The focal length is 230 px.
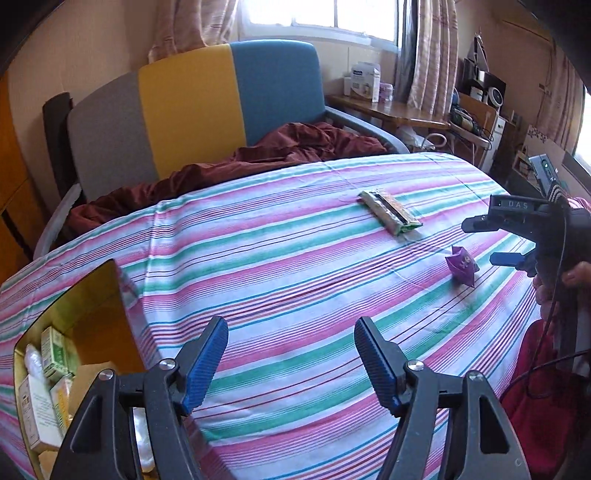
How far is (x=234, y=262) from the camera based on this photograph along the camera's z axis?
26.6cm

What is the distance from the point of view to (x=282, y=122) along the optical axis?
807 millimetres

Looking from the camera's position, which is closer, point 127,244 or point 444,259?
point 444,259

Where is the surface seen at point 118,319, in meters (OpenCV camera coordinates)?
(-0.211, 0.076, 0.210)

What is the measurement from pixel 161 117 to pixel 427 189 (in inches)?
34.52

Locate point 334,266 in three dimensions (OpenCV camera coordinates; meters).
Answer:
(0.051, 0.011, 0.262)

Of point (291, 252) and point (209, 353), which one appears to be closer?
point (209, 353)

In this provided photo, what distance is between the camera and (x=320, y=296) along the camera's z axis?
235mm

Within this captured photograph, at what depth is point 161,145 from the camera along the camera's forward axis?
26.76 inches

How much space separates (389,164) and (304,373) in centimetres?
46.6

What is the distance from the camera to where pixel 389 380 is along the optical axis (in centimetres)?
6.8

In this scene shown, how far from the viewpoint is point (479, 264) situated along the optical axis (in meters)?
0.254

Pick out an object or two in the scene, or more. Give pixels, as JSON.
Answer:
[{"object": "box", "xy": [82, 353]}]

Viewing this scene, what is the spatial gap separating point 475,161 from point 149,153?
7.649 feet

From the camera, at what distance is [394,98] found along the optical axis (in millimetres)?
1173

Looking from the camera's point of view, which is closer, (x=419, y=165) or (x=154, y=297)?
(x=154, y=297)

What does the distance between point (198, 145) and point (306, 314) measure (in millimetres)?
802

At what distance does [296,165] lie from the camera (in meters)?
0.453
